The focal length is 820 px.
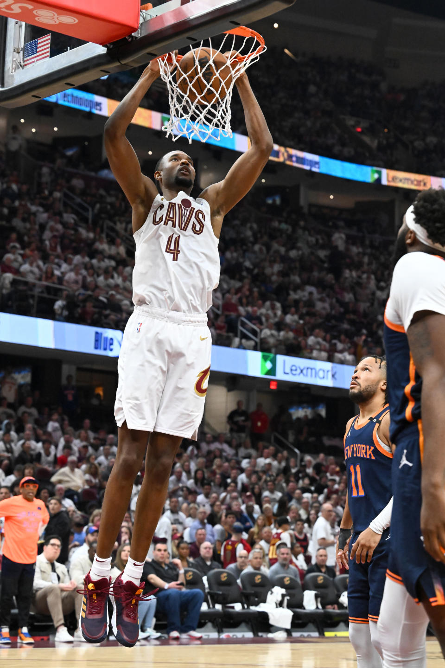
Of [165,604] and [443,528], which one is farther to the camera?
[165,604]

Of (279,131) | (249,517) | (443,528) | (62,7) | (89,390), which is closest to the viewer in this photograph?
(443,528)

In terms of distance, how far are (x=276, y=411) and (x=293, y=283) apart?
3.90 metres

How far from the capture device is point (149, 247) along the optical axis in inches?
170

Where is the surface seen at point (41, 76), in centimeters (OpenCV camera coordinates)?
(-96, -136, 433)

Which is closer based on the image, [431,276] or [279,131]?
[431,276]

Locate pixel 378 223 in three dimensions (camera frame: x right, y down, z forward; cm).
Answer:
(538, -380, 2822)

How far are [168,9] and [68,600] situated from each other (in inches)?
309

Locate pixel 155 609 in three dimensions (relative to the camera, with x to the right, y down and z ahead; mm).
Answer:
(-876, 3573, 10625)

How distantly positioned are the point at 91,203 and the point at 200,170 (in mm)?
5072

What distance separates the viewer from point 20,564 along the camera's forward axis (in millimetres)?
9469

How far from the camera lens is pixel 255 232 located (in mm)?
24375

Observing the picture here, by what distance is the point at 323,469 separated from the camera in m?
19.1

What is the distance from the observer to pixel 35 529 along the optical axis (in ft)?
31.3

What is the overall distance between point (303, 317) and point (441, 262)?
20.1 meters

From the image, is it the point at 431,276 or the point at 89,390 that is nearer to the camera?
the point at 431,276

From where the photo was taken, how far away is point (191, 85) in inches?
171

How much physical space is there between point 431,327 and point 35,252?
15.9 meters

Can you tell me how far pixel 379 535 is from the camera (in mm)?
4574

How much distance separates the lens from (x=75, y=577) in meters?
9.98

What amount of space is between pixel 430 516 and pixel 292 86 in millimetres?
26294

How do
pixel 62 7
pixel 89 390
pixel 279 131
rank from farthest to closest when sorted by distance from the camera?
pixel 279 131 > pixel 89 390 > pixel 62 7

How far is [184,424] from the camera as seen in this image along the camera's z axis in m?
4.21
